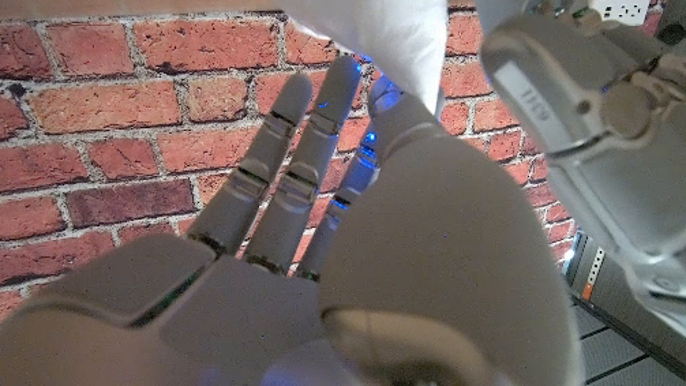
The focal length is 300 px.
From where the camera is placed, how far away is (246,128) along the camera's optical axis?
49.0cm

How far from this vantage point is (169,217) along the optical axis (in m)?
0.501

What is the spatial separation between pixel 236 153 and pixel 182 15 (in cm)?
18.8

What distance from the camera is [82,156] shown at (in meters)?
0.435

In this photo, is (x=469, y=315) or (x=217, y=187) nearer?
(x=469, y=315)

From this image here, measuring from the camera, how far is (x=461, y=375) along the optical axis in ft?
0.136

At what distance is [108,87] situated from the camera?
41.6cm

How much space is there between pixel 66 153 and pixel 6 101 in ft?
0.266

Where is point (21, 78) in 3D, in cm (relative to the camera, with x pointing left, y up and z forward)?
(41.5, 13.6, 38.5)

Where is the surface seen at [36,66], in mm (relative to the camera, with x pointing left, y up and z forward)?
(395, 150, 385)

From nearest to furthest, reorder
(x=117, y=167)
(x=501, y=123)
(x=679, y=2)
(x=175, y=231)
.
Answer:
(x=117, y=167) < (x=175, y=231) < (x=501, y=123) < (x=679, y=2)

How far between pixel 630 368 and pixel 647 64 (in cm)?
211.2

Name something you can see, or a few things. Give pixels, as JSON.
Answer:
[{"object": "raised sheet", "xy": [364, 6]}]

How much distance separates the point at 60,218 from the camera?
17.77 inches

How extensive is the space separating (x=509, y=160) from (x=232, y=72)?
0.606 m

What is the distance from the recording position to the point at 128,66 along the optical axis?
1.361ft

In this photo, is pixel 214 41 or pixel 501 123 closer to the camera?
pixel 214 41

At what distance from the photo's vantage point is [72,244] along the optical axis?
0.468 metres
